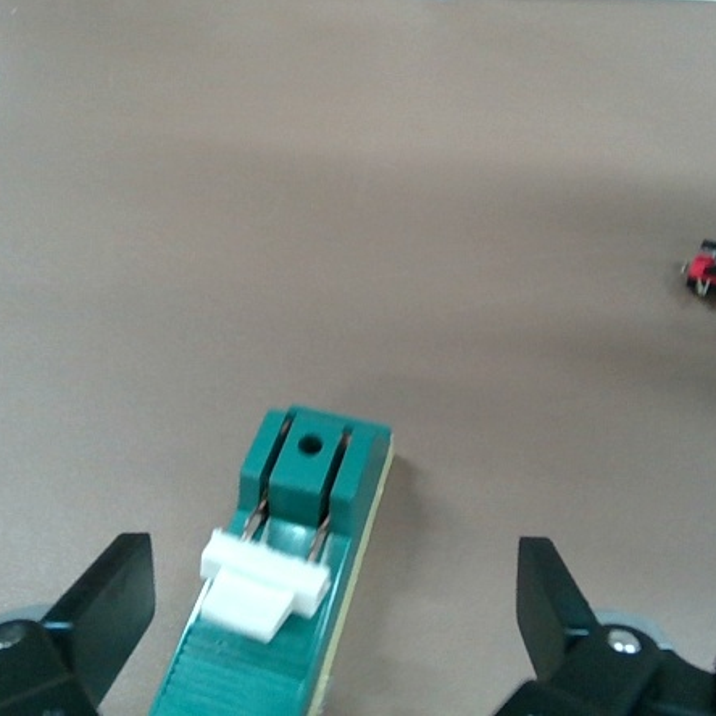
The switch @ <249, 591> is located 3 cm from the end effector's fingertips.
